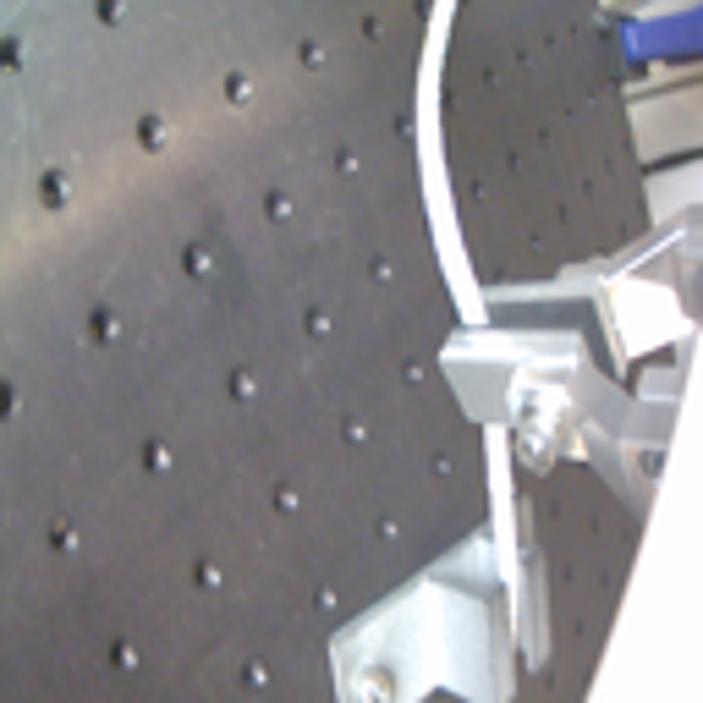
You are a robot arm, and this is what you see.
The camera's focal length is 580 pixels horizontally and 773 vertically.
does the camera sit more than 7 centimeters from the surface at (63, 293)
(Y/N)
Y.
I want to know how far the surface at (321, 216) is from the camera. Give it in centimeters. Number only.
15.5
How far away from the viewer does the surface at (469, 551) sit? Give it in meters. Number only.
0.183
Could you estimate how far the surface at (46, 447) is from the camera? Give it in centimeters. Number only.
11.2
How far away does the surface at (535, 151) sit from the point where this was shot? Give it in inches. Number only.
8.4
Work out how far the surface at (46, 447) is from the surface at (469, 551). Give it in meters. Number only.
0.129
